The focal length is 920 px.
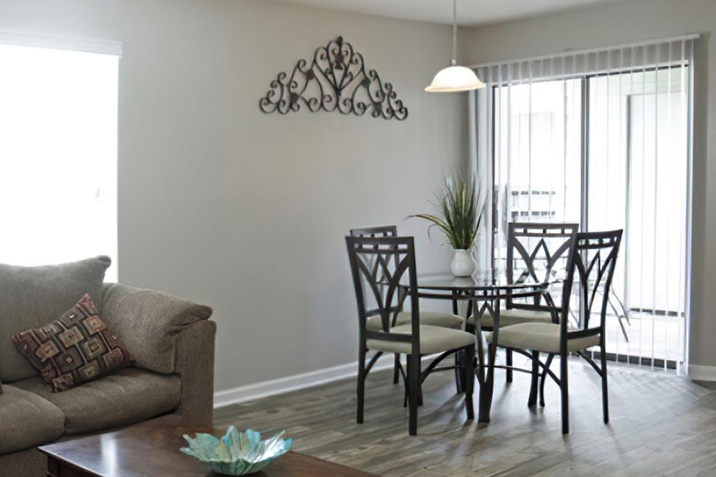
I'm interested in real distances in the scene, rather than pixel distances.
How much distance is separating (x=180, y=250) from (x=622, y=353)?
3.28 m

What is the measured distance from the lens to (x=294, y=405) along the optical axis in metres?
5.64

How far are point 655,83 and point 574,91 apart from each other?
0.57 metres

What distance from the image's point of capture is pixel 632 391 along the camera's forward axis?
6244 millimetres

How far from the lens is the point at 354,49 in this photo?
655cm

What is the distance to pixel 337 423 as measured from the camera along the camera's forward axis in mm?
5244

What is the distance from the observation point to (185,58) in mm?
5399

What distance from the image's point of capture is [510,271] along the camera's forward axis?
6021 mm

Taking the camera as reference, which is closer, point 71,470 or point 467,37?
point 71,470

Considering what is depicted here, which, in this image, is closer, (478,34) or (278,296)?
(278,296)

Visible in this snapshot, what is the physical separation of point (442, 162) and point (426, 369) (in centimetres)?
218

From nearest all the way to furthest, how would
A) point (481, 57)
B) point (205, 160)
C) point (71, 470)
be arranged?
point (71, 470) < point (205, 160) < point (481, 57)

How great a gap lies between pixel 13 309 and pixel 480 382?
8.77 feet

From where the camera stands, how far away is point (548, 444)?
5028 millimetres

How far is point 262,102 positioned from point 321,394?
1894 mm

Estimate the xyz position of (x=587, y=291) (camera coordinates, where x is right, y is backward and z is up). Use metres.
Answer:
(1.29, -5.79, -0.29)

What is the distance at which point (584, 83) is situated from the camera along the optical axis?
22.8ft

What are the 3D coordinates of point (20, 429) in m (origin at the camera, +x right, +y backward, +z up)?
(-1.33, -3.50, -0.76)

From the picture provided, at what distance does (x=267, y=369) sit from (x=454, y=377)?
140cm

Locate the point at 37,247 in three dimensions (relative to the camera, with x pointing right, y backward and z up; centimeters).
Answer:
(-173, -476, -5)

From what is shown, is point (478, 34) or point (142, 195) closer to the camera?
point (142, 195)

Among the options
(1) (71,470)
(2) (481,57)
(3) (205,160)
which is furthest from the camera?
(2) (481,57)

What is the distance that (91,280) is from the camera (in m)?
4.61
